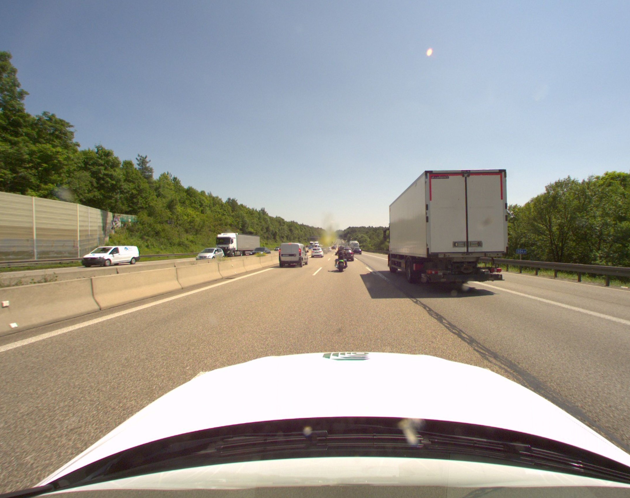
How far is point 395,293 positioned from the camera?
903 centimetres

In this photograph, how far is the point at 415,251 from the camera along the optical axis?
1015 cm

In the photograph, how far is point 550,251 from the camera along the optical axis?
19.8 m

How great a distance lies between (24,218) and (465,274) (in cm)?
3385

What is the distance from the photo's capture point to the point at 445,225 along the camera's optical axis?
8.21m

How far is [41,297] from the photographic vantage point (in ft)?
21.1

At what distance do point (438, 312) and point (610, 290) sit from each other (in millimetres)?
7219

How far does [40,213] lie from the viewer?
2733 cm

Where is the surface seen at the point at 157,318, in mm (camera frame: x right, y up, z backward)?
(-3482, -1531, -6756)

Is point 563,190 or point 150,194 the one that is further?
point 150,194

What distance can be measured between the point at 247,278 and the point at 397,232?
7.91m

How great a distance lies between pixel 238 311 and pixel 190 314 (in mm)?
1085

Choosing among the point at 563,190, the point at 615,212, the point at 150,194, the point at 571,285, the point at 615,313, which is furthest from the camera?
the point at 150,194

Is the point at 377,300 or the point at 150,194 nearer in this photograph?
the point at 377,300

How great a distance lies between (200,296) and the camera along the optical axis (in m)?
9.61

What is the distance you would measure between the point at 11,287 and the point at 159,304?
2.92m

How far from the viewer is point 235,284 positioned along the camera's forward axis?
12.5 metres

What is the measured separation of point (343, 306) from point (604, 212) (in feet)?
71.5

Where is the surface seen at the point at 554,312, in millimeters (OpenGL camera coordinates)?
(5510, -1429, -5965)

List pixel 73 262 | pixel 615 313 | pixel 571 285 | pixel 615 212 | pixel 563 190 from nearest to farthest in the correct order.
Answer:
pixel 615 313 < pixel 571 285 < pixel 615 212 < pixel 563 190 < pixel 73 262

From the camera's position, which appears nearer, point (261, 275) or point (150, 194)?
point (261, 275)

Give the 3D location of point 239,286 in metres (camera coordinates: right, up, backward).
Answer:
(-2.98, -1.49, -11.75)

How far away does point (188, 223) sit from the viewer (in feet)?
226
